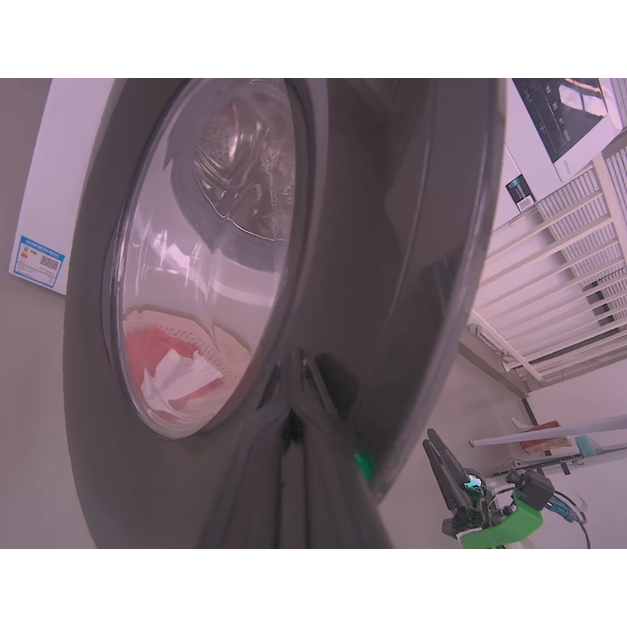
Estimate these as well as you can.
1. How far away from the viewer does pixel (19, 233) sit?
From the viewpoint of this photo, pixel (19, 233) is 46.1 centimeters away.
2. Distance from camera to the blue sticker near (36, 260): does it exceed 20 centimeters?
Yes.
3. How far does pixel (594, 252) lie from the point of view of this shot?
In this image, the depth of pixel (594, 252) is roughly 158.2 centimeters.
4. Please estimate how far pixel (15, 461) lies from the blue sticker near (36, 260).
The distance separating pixel (15, 461) and the blue sticker near (36, 260) is roughly 32.1 centimeters.
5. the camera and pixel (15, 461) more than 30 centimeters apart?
Yes.
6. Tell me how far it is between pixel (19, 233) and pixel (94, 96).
As the crow flies, pixel (19, 233) to pixel (94, 96) is 28.4 centimeters.
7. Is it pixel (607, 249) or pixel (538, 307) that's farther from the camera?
In terms of distance to the camera, between pixel (607, 249) and pixel (538, 307) the larger belongs to pixel (538, 307).
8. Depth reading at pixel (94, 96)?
The camera is separated from pixel (94, 96) by 32.6 centimeters.
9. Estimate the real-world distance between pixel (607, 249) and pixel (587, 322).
The Euclidean distance from pixel (607, 249) to pixel (587, 322) measures 58.2 centimeters.
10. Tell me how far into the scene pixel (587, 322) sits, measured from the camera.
Along the camera's viewing axis, pixel (587, 322) is 194.7 centimeters out.
